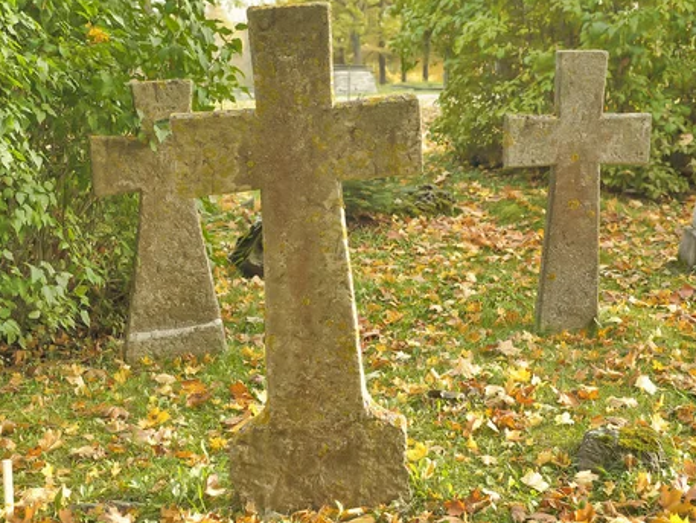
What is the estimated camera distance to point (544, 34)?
11.3m

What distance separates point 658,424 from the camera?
14.7ft

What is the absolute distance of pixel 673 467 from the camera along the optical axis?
155 inches

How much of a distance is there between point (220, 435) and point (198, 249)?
5.65ft

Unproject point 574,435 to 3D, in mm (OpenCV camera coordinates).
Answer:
(1157, 886, 4415)

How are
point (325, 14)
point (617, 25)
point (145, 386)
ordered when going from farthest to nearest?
point (617, 25), point (145, 386), point (325, 14)

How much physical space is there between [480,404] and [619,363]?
116 cm

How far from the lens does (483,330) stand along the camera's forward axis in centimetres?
634

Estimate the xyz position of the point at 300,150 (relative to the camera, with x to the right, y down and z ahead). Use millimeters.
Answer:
(-193, -455, 3503)

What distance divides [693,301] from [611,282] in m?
0.76

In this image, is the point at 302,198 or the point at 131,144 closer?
the point at 302,198

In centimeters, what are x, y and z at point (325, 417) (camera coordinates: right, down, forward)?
(-10, 67, 368)

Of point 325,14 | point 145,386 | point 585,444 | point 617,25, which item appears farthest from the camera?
point 617,25

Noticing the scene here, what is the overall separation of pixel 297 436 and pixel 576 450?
144 centimetres

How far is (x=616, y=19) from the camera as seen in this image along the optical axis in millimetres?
9887

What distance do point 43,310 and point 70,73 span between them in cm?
154

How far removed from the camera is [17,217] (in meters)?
5.03

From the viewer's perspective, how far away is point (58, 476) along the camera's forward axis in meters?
4.00

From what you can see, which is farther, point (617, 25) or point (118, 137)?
point (617, 25)

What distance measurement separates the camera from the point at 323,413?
3.68m

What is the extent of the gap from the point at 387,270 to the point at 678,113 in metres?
4.81

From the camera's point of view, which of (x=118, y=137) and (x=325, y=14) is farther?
(x=118, y=137)

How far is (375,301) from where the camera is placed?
704 cm
